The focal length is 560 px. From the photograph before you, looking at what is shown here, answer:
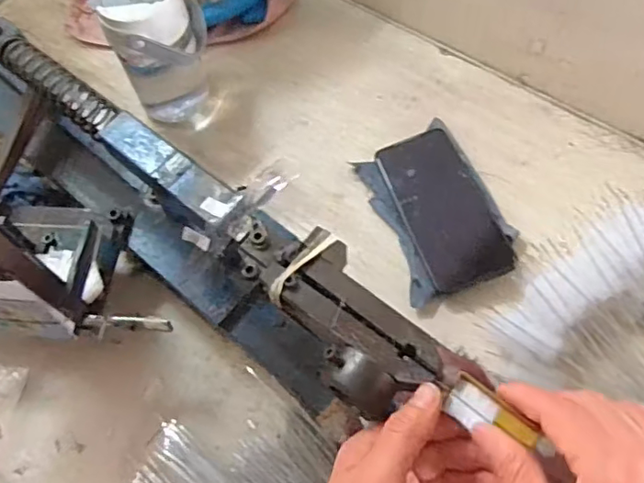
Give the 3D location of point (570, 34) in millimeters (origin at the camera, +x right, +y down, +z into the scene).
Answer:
(243, -206, 537)

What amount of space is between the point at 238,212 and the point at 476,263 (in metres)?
0.24

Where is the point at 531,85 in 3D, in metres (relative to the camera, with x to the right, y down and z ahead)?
(0.231, -0.175, 0.612)

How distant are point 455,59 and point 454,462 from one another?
0.45 metres

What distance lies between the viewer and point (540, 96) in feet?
1.99

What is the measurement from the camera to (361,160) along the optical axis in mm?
571

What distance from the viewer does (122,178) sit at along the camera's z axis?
52.6 cm

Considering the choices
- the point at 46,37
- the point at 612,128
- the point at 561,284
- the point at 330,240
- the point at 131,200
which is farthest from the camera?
the point at 46,37

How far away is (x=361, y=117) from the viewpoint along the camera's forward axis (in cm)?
60.9

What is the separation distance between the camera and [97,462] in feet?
1.56

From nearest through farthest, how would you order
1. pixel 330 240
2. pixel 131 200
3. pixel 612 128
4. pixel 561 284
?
pixel 330 240 → pixel 561 284 → pixel 131 200 → pixel 612 128

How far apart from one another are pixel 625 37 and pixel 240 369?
1.510 ft

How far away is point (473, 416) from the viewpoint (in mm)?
328

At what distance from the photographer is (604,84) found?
0.56 meters

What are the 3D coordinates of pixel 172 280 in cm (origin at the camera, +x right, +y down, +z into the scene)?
(-12.9, 3.0, 48.4)

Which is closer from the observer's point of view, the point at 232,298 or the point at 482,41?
the point at 232,298

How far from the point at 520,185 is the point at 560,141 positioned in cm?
7.6

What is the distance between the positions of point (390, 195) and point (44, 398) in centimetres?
36.1

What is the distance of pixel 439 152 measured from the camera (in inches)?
21.95

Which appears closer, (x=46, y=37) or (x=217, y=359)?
(x=217, y=359)

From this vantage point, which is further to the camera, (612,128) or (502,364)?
(612,128)

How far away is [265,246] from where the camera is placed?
37.0 centimetres

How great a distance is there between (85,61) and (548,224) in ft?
1.86
